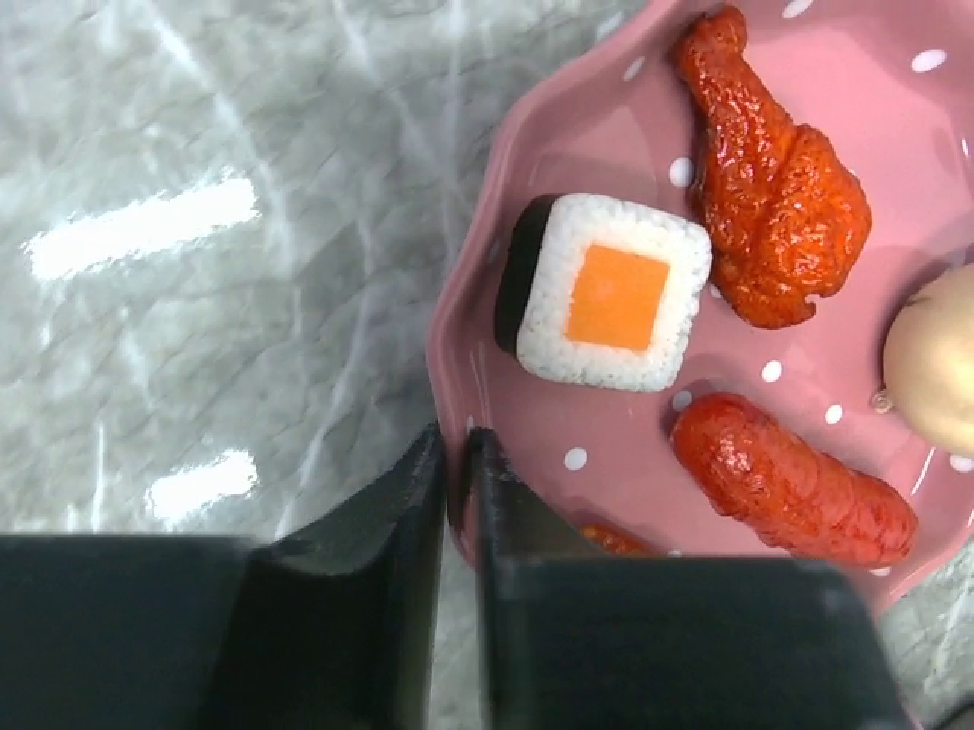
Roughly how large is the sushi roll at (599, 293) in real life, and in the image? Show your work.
Actual span ≈ 4.4 cm
Opposite edges: (503, 270), (694, 316)
Span in pixels = √((694 − 503)² + (316 − 270)²) = 196 px
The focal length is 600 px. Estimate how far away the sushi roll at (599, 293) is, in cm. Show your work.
Depth = focal length × actual span / span in pixels = 600 × 4.4 / 196 = 13.5 cm
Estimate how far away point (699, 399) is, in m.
0.154
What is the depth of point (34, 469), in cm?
13.7
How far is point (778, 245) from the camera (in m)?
0.132
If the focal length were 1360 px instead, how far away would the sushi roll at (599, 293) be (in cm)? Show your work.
Depth = focal length × actual span / span in pixels = 1360 × 4.4 / 196 = 30.5 cm
